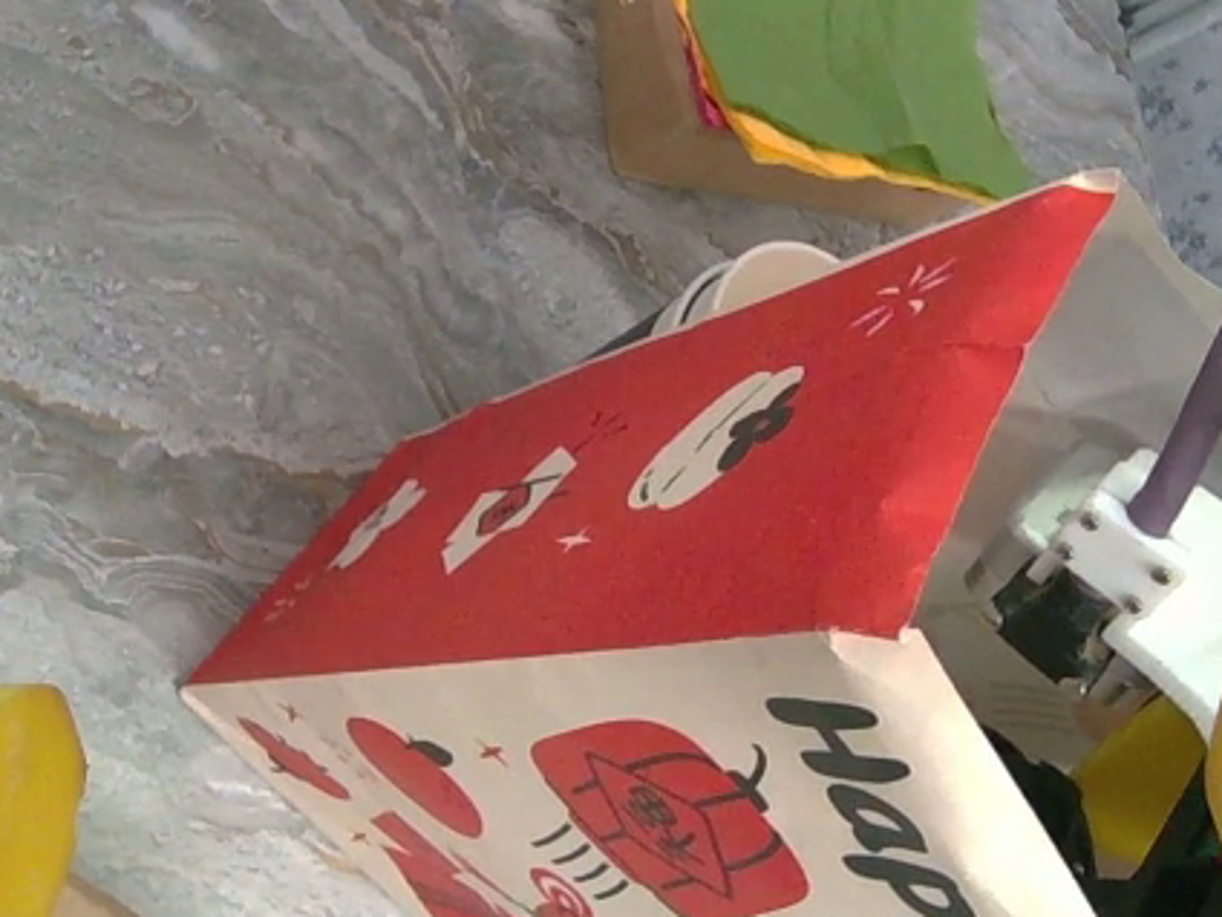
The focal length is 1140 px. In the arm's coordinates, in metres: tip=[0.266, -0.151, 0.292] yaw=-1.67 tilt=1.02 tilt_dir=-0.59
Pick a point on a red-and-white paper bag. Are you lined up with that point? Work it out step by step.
Red-and-white paper bag: pixel (696, 459)
Where the gripper would land, going straight down: (5, 774)
Gap right in the picture: about 0.066 m
Gap up in the picture: about 0.051 m
Picture right, in the arm's axes = (cos(yaw), sin(yaw)) = (cos(-1.67), sin(-1.67)) = (-0.099, -0.995)
Picture up, in the arm's axes = (-sin(yaw), cos(yaw)) = (0.995, -0.099)
Move = gap right * picture right + gap up * picture up = 0.066 * (-0.099, -0.995) + 0.051 * (0.995, -0.099) = (0.044, -0.071) m
New position = tip + move = (0.266, -0.151) + (0.044, -0.071) = (0.310, -0.222) m
Length of the move = sqrt(0.044^2 + (-0.071)^2) = 0.084 m
Lined up (within 0.02 m)? 0.084 >= 0.02, so no
